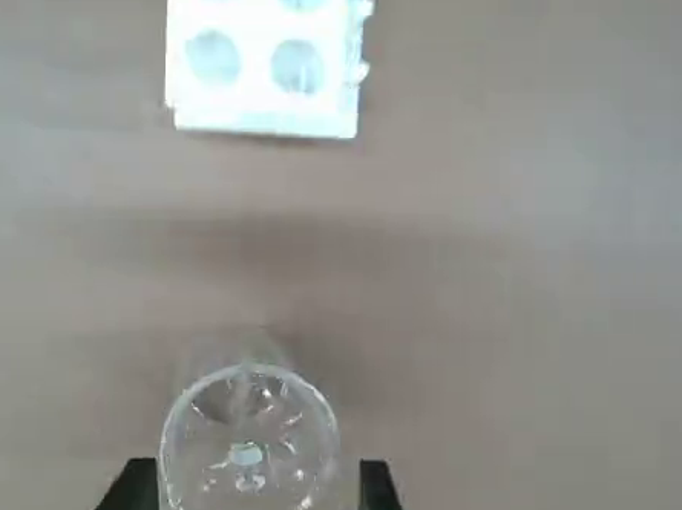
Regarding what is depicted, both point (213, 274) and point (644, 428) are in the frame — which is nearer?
point (213, 274)

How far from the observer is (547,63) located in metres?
0.374

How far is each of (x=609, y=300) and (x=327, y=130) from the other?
0.716ft

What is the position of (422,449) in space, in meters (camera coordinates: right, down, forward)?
(0.052, 0.126, 0.383)

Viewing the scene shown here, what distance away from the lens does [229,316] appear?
0.344m

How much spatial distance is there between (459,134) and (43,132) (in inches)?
9.27

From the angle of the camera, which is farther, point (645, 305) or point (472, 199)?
point (645, 305)

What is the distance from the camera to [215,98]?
0.235 metres

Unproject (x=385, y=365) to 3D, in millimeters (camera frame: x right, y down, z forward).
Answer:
(27, 69, 371)

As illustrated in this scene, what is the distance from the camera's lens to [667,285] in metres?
0.412

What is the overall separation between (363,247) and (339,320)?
47 mm

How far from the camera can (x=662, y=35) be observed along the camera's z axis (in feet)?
1.280

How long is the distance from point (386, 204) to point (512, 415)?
16.5cm

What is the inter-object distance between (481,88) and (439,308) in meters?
0.134

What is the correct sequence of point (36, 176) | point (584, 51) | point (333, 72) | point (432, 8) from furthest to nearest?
point (584, 51) > point (432, 8) > point (36, 176) > point (333, 72)

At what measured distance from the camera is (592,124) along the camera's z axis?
1.266 ft

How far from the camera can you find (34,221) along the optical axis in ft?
1.029

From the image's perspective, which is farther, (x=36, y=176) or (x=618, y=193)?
(x=618, y=193)

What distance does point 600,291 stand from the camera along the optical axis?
0.401 metres

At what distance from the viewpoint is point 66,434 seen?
329 mm

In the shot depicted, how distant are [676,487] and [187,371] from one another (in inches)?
14.05

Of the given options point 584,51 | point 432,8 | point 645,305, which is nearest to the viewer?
point 432,8

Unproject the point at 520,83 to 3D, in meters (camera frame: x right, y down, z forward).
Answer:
(0.106, -0.102, 0.371)
